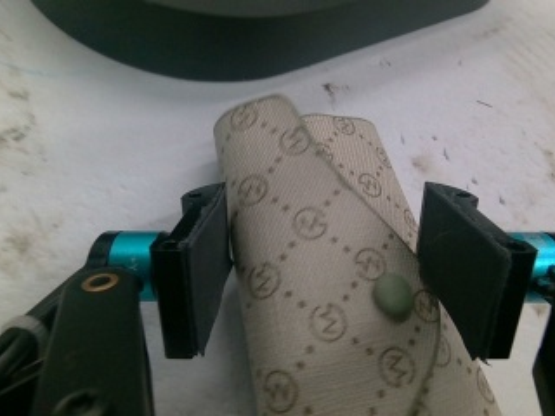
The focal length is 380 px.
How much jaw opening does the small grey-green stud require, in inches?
around 0.4 inches

